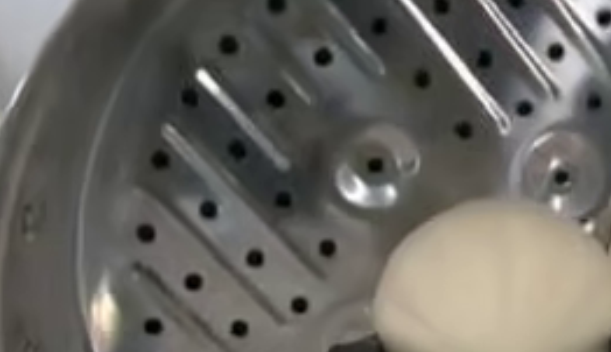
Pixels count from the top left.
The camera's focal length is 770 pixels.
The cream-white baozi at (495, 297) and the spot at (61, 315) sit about 6.3in from each other.
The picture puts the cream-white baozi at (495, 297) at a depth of 7.2in.
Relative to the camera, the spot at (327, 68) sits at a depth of 11.2in.
